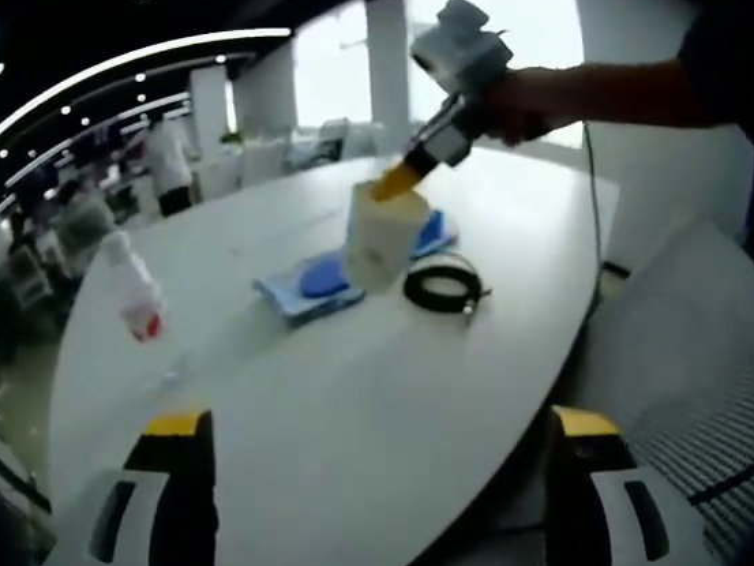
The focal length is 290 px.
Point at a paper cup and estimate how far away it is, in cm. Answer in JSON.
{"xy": [383, 228], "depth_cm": 21.3}
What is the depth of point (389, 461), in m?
0.20
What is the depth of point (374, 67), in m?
2.51
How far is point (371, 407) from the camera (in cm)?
24.8
